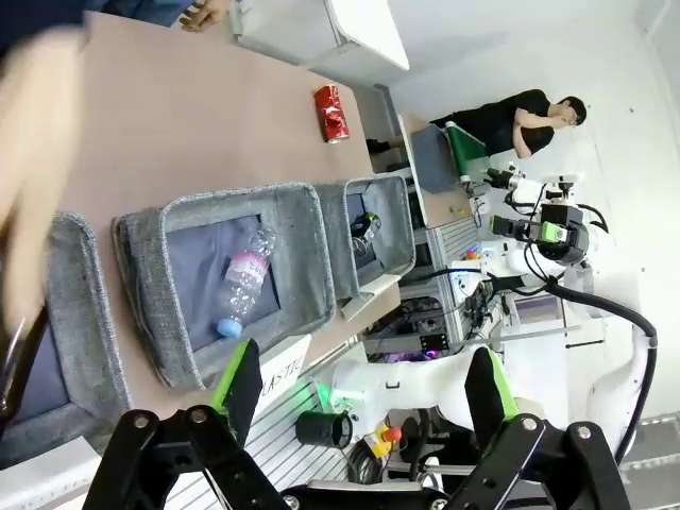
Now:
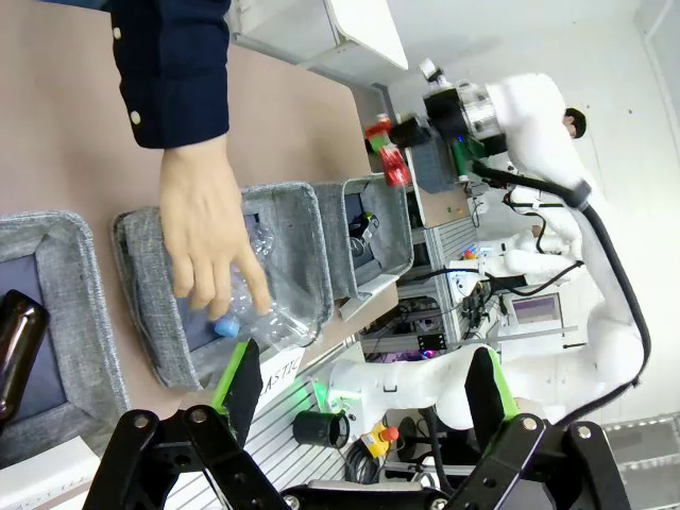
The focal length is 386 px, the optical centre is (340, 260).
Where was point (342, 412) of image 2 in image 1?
[345, 413]
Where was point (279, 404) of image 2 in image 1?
[282, 404]
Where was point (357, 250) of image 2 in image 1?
[359, 250]
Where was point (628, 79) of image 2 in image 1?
[629, 78]
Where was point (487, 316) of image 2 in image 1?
[489, 316]
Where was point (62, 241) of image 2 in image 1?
[65, 242]
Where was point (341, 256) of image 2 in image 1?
[343, 256]
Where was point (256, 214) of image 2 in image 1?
[258, 214]
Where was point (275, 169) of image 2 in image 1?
[277, 170]
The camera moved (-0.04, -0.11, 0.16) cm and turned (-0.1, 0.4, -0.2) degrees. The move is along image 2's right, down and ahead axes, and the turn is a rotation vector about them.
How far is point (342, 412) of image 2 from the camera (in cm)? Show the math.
Match in image 1: (345, 413)
Lens distortion: too large to triangulate
Depth ≈ 84.6 cm
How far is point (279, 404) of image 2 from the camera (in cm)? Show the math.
Match in image 1: (282, 404)
Lens distortion: too large to triangulate
Depth ≈ 79.2 cm
